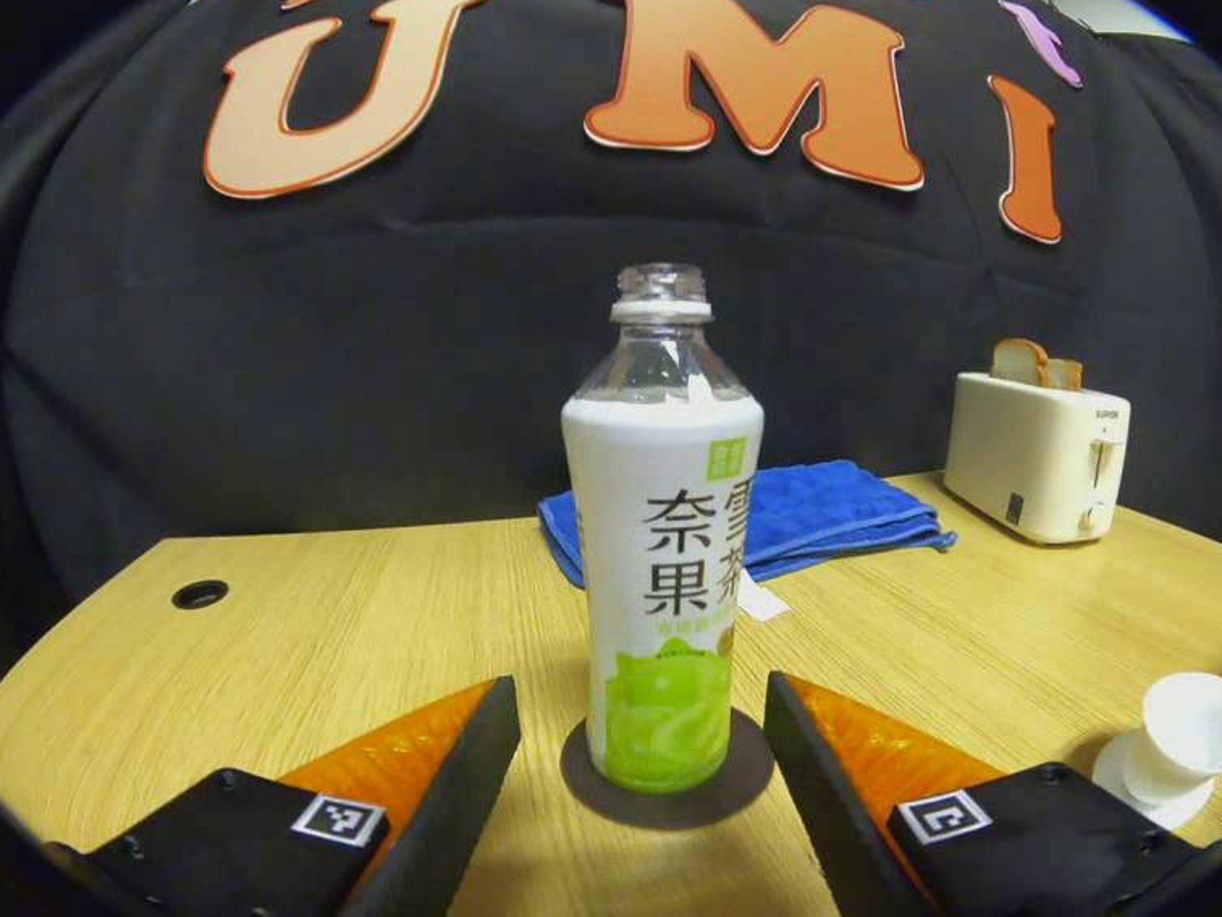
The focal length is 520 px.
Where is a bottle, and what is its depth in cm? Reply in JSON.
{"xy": [660, 413], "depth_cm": 12.2}
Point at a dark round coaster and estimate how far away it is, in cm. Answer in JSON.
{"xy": [710, 801], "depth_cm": 16.5}
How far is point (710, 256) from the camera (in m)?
0.422
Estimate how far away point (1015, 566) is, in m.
0.327
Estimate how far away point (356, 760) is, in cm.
8.8
